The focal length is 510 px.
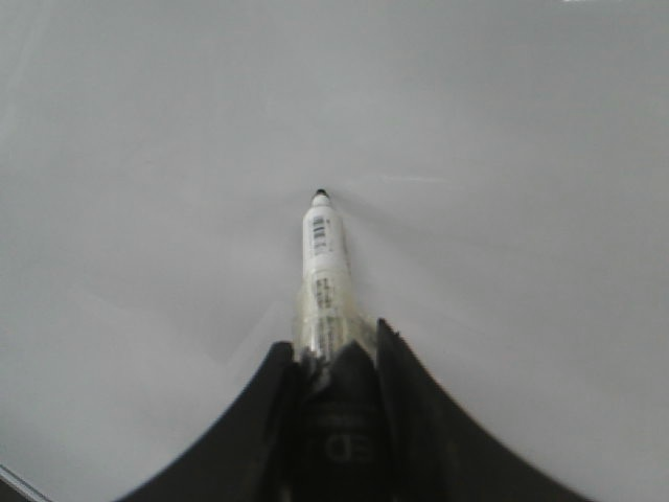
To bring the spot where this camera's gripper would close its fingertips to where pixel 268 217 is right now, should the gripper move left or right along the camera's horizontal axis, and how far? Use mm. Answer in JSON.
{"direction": "left", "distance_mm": 31}

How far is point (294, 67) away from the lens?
0.654ft

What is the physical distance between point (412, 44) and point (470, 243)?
0.243 ft

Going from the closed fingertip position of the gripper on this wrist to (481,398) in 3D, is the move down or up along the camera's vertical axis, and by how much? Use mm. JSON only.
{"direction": "down", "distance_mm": 34}

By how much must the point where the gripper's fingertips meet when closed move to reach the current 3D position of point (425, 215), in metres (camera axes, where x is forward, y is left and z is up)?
(0.080, -0.033, 0.041)

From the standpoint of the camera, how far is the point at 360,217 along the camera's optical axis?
0.209 metres

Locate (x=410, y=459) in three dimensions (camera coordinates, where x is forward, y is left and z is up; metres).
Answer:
(0.071, -0.011, -0.030)

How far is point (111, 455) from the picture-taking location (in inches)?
13.88

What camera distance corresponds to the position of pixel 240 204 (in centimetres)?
23.3

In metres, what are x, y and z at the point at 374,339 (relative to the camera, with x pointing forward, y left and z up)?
(0.162, -0.014, -0.032)

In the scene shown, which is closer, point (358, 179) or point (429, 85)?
point (429, 85)

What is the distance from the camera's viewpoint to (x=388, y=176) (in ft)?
0.648

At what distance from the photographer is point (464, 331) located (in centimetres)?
20.6

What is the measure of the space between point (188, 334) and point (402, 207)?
0.476 feet

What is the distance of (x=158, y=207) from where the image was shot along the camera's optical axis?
0.256m

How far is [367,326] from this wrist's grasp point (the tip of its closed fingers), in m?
0.077

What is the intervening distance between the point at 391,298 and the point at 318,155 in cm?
6.7

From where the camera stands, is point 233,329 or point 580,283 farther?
point 233,329

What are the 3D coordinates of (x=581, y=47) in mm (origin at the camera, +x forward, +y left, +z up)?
(159, -76, 58)

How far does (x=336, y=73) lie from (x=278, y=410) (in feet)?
0.465

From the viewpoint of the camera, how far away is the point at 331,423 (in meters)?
0.081

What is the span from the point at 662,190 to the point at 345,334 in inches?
4.42

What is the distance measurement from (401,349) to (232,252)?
0.505 ft

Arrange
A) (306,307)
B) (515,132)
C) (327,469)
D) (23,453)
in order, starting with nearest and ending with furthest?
(327,469)
(306,307)
(515,132)
(23,453)

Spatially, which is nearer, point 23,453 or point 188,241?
point 188,241

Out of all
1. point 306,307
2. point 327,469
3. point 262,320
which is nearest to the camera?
point 327,469

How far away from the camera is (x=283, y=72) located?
202 mm
